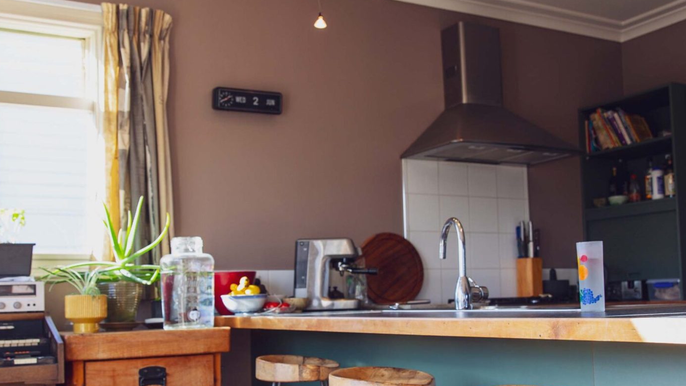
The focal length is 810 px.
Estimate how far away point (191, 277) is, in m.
3.453
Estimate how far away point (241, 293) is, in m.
3.379
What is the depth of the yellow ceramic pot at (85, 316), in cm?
316.8
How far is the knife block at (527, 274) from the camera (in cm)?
487.9
